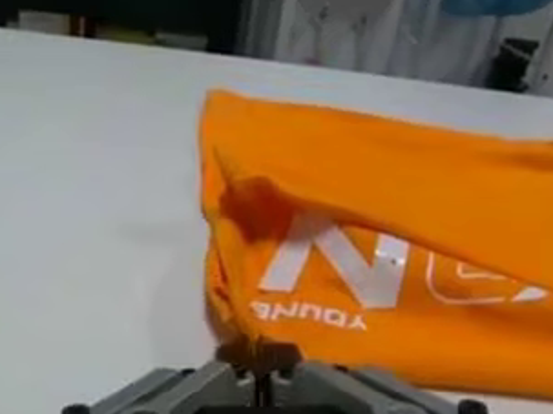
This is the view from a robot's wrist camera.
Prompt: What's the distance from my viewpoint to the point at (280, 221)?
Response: 31.2 cm

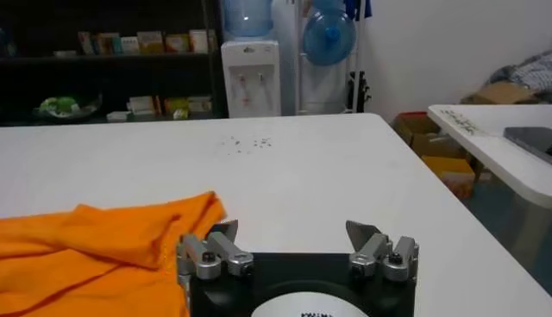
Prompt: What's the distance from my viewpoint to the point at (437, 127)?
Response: 194.7 cm

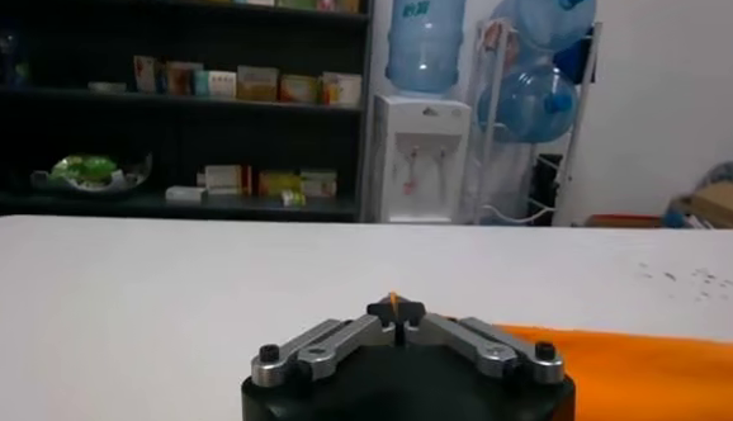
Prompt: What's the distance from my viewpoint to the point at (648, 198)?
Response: 206.3 cm

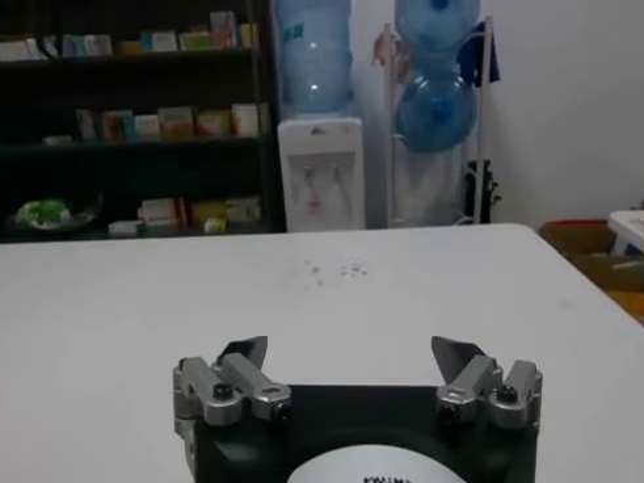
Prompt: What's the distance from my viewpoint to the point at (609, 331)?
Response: 40.6 cm

